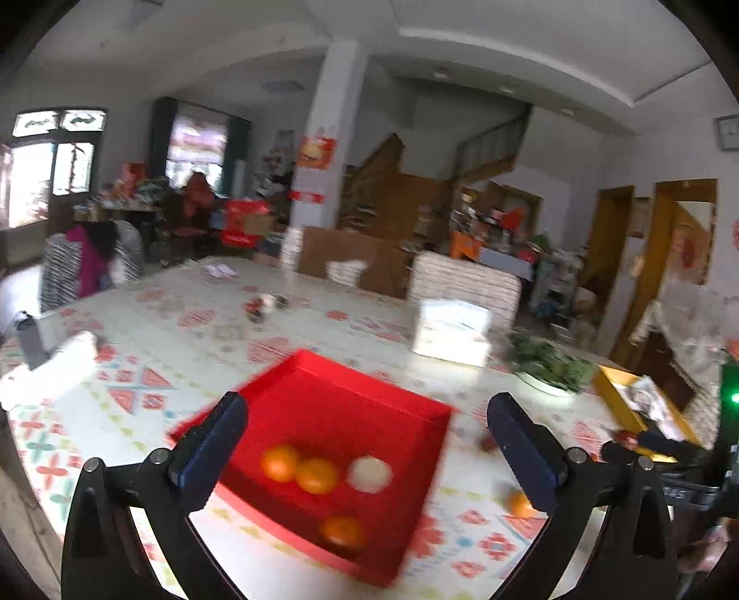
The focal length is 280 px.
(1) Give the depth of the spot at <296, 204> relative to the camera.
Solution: 257.5cm
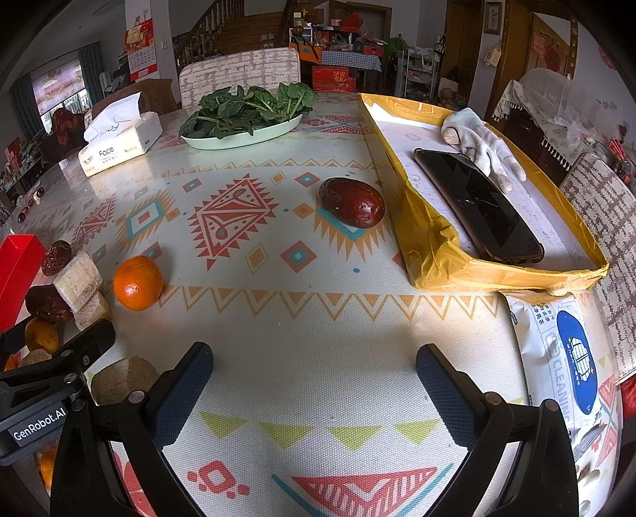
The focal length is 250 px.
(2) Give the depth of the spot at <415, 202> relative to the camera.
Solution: 12.0cm
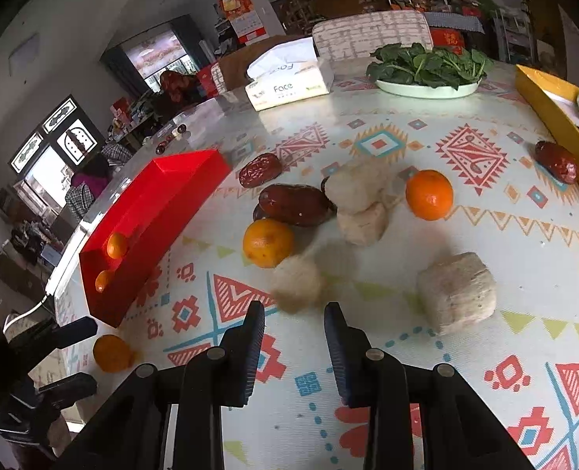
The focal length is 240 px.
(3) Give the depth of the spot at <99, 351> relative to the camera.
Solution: 13.9cm
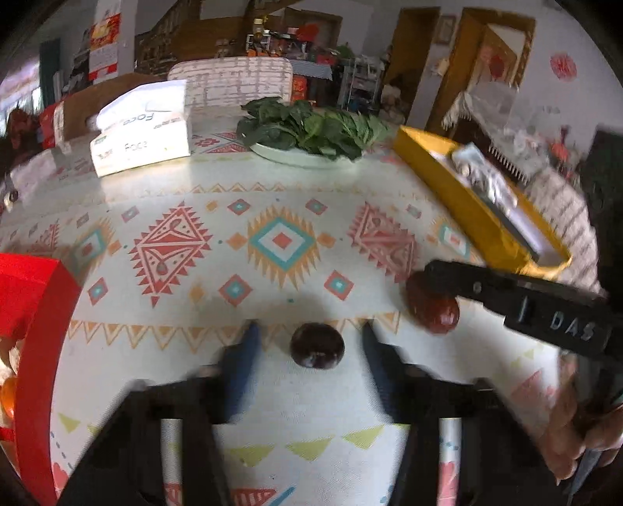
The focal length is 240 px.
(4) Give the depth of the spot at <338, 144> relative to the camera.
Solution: 23.3cm
